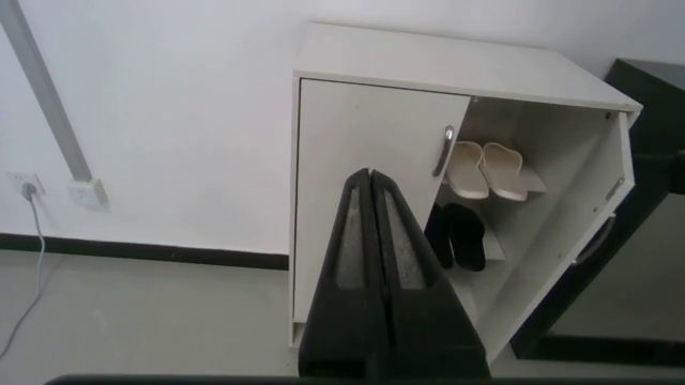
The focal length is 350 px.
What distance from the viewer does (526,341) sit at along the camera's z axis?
0.923 metres

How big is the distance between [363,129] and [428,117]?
96 millimetres

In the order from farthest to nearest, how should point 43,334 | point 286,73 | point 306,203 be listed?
point 43,334
point 286,73
point 306,203

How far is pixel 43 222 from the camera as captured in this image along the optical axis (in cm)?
100.9

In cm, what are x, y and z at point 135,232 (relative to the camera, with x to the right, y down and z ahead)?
(-60.6, 10.7, 103.2)

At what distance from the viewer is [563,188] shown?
626 mm

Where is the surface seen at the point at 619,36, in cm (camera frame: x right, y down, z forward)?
(56.2, -32.2, 70.0)

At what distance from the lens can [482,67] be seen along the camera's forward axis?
561 millimetres

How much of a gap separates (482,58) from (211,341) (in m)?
0.927

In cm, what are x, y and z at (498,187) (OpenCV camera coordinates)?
(28.6, -1.6, 63.3)

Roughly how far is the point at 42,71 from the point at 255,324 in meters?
0.778

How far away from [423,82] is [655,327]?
99.9 cm

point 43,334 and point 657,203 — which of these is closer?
point 657,203

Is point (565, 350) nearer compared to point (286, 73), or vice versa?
point (286, 73)

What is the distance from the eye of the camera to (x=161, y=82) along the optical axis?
756 millimetres

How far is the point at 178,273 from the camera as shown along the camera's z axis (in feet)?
3.520

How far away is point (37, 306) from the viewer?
37.78 inches

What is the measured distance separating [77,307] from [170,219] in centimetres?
34.6

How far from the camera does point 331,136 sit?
1.707 feet

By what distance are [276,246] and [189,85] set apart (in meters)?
0.520

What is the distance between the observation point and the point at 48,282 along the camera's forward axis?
1.011 m

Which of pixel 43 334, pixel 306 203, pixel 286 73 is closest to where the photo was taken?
pixel 306 203

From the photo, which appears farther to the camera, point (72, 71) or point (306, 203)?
point (72, 71)
